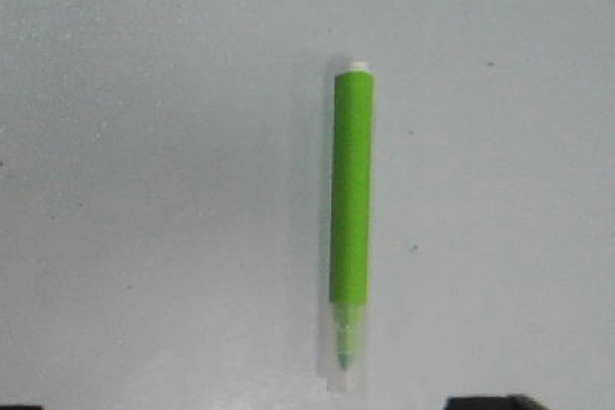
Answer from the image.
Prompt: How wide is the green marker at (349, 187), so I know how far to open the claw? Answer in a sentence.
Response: Side to side, the width of the green marker at (349, 187) is about 16 mm.

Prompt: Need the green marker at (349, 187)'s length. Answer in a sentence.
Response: The real-world length of the green marker at (349, 187) comes to approximately 123 mm.

